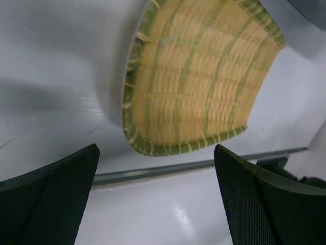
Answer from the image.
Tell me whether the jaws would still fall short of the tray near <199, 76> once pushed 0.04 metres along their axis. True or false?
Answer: true
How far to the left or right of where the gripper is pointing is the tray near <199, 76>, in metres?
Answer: right: 0.044
